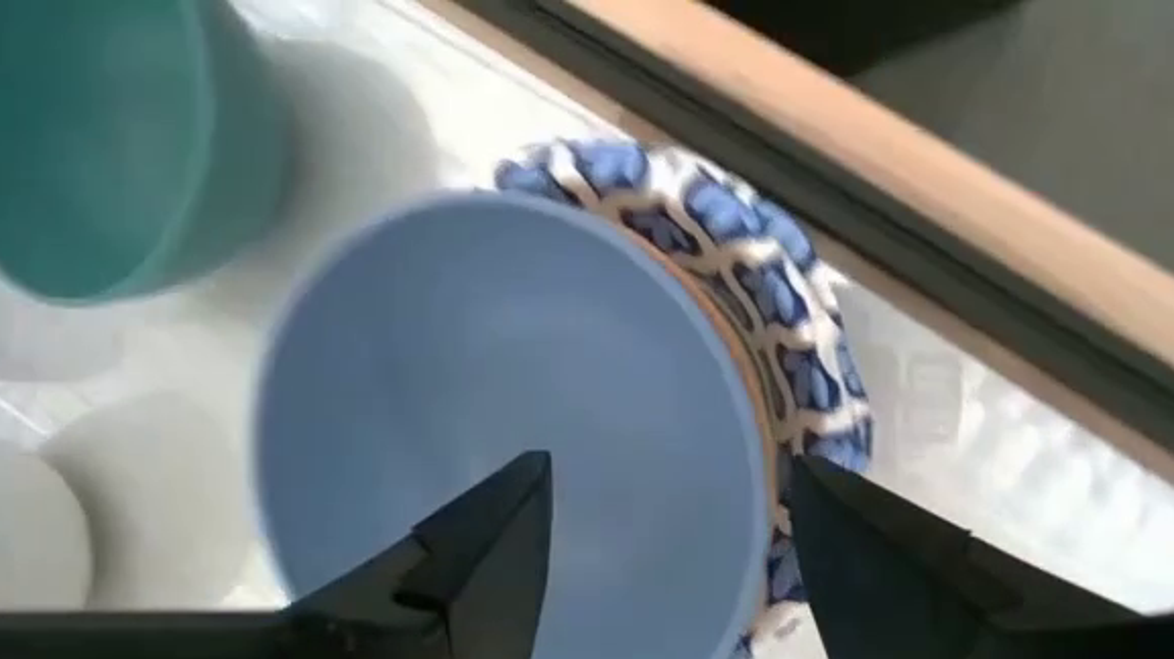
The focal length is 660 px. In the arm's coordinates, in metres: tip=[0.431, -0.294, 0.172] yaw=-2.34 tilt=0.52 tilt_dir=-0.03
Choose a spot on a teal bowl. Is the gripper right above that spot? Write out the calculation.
Teal bowl: pixel (119, 110)
Where the gripper would land: (782, 424)
Offset right in the image ≈ -0.316 m
Offset up in the image ≈ 0.151 m
Image right, in the arm's axes = (cos(yaw), sin(yaw)) = (cos(-2.34), sin(-2.34)) = (-0.696, -0.718)
Image up, in the arm's axes = (-sin(yaw), cos(yaw)) = (0.718, -0.696)
Move = offset right × image right + offset up × image up = -0.316 × (-0.696, -0.718) + 0.151 × (0.718, -0.696) = (0.328, 0.122) m
Goal = tip + move = (0.431, -0.294) + (0.328, 0.122) = (0.759, -0.172) m
Distance to move = √(0.328² + 0.122²) = 0.350 m
Lined up (within 0.02 m)? 0.350 ≥ 0.02, so no
